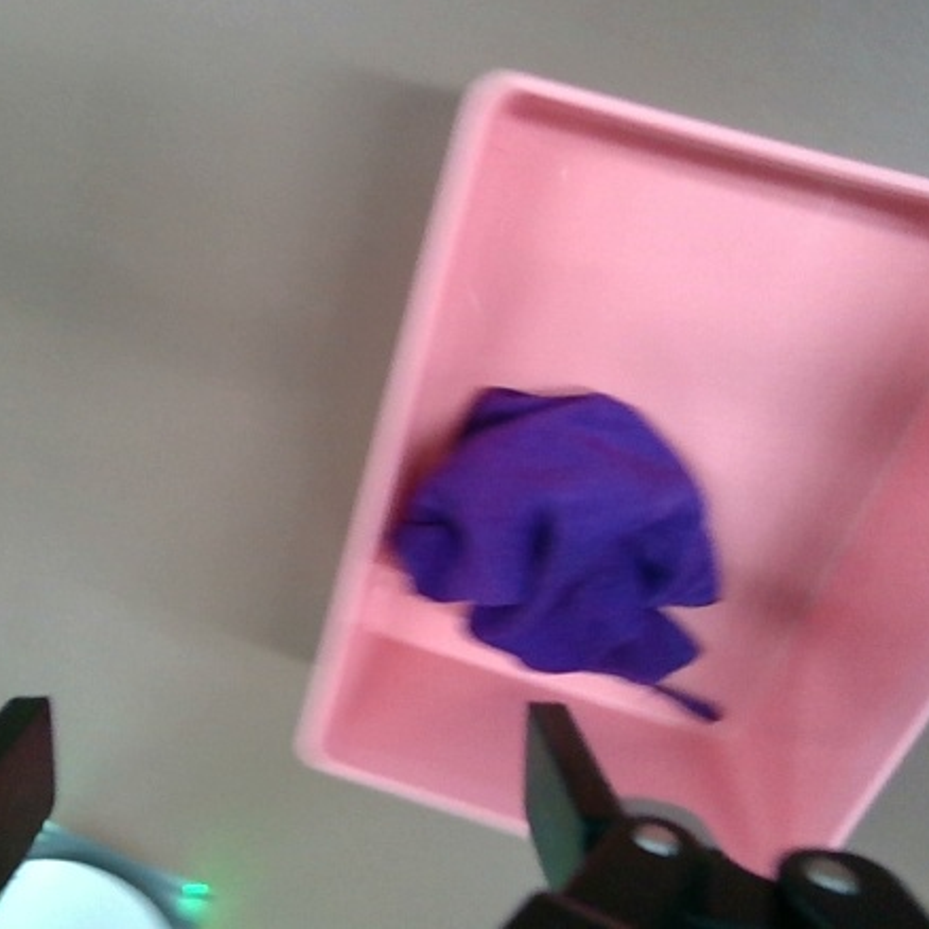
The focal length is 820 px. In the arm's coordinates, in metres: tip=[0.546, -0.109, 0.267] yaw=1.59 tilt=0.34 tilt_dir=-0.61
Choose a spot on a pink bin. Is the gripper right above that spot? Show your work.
Pink bin: pixel (910, 336)
Going straight down, the gripper lands at: (411, 408)
Error right in the picture ≈ 0.214 m
Error up in the picture ≈ 0.014 m
Picture right, in the arm's axes = (cos(yaw), sin(yaw)) = (cos(1.59), sin(1.59)) = (-0.019, 1.000)
Picture up, in the arm's axes = (-sin(yaw), cos(yaw)) = (-1.000, -0.019)
Move = error right * picture right + error up * picture up = 0.214 * (-0.019, 1.000) + 0.014 * (-1.000, -0.019) = (-0.018, 0.214) m
Target = tip + move = (0.546, -0.109) + (-0.018, 0.214) = (0.528, 0.105) m
Distance to move = sqrt((-0.018)^2 + 0.214^2) = 0.215 m
Lined up (within 0.02 m)? 0.215 >= 0.02, so no
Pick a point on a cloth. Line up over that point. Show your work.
Cloth: pixel (563, 533)
Going straight down, the gripper lands at: (411, 408)
Error right in the picture ≈ 0.066 m
Error up in the picture ≈ -0.064 m
Picture right, in the arm's axes = (cos(yaw), sin(yaw)) = (cos(1.59), sin(1.59)) = (-0.019, 1.000)
Picture up, in the arm's axes = (-sin(yaw), cos(yaw)) = (-1.000, -0.019)
Move = error right * picture right + error up * picture up = 0.066 * (-0.019, 1.000) + (-0.064) * (-1.000, -0.019) = (0.063, 0.067) m
Target = tip + move = (0.546, -0.109) + (0.063, 0.067) = (0.609, -0.042) m
Distance to move = sqrt(0.063^2 + 0.067^2) = 0.092 m
Already lined up (within 0.02 m)? 0.092 >= 0.02, so no
